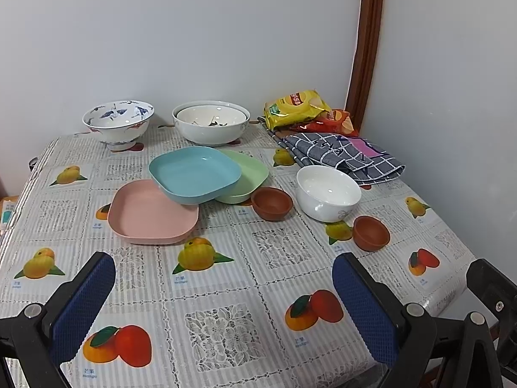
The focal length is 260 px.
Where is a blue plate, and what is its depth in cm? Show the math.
Pixel: (194, 175)
Endpoints: (159, 185), (234, 161)
Span in the image = √((234 − 159)² + (185 − 161)²) = 79 px
True span ≈ 13.8 cm
Depth = focal length × true span ÷ span in the image = 260 × 13.8 ÷ 79 = 45.4 cm
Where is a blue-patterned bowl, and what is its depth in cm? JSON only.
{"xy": [109, 119], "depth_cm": 64.4}
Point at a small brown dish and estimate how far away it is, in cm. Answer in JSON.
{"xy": [272, 203], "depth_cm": 45.6}
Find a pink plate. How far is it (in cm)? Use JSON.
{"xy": [142, 215], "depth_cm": 42.0}
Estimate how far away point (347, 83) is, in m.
0.82
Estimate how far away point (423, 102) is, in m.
0.57
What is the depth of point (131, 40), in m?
0.58
